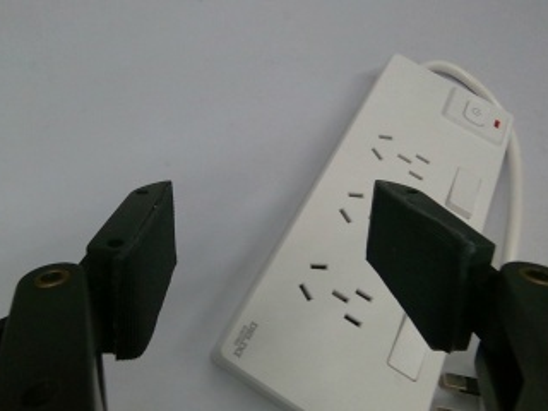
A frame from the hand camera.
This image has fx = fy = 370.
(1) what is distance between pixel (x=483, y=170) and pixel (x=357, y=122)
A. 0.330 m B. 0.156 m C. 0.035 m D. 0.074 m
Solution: D
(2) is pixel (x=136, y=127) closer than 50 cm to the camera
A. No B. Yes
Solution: B
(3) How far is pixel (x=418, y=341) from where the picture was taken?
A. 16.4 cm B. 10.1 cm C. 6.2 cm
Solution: A
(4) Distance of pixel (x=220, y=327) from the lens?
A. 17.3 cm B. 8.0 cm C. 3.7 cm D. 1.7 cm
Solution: A
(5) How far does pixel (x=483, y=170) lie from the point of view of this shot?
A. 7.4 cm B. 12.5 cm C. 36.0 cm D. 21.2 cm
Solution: D
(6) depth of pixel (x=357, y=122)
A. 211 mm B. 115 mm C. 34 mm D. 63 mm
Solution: A
